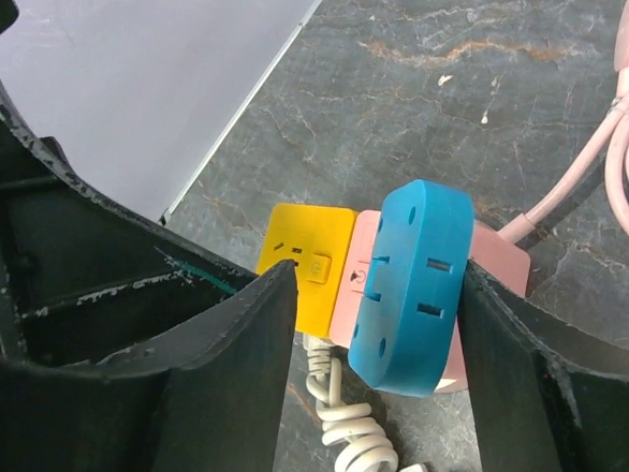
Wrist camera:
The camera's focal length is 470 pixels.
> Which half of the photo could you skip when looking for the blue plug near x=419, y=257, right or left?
left
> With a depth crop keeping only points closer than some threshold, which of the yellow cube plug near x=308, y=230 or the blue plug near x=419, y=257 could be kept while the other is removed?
the blue plug
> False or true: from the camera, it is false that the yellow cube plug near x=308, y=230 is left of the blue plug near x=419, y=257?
false
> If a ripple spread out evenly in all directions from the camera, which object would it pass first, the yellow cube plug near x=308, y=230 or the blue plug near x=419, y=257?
the blue plug
